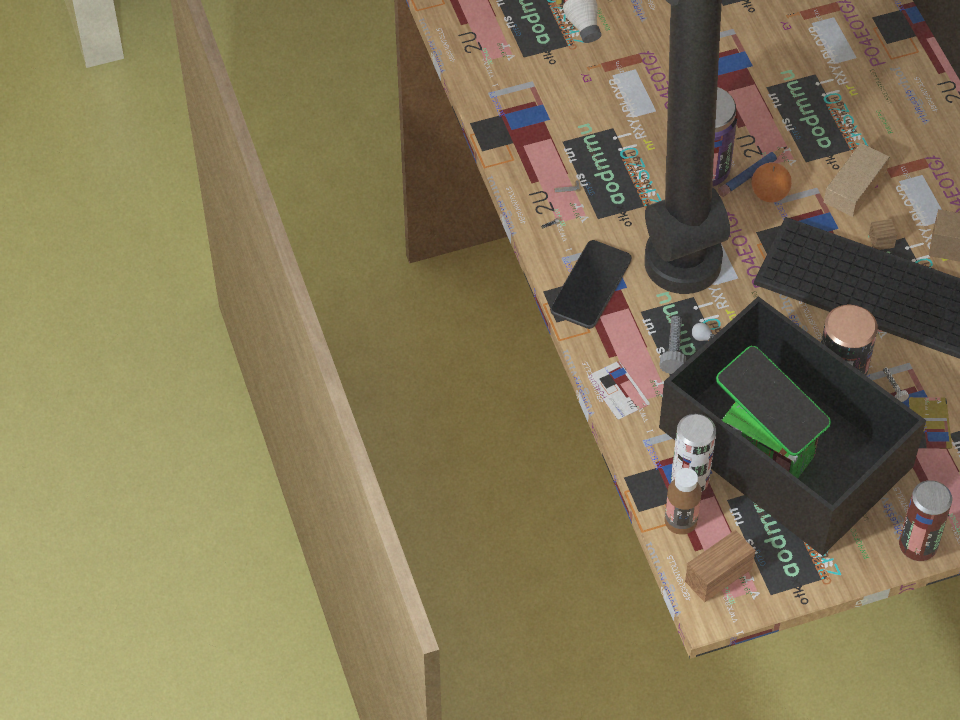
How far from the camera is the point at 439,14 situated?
389.1cm

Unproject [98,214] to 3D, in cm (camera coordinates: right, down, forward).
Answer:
(-72.6, -27.7, 462.7)

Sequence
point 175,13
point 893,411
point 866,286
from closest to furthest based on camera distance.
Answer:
point 893,411 → point 866,286 → point 175,13

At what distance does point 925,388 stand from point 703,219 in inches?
15.75

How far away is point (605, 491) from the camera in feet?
14.04

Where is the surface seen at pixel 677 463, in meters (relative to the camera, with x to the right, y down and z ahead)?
(0.271, 0.142, 3.339)

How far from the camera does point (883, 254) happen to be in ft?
11.81

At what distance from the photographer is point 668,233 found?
3.48m

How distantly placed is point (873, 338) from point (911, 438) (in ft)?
0.56

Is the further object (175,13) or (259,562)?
(259,562)

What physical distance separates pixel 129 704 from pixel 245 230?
88.9 centimetres

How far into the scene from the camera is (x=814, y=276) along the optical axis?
3.58 meters

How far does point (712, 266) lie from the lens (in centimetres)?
356.6

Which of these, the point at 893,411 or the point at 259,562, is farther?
the point at 259,562

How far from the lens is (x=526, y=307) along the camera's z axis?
4.50m

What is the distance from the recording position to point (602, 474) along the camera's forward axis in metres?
4.30

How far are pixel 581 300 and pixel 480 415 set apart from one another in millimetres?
839
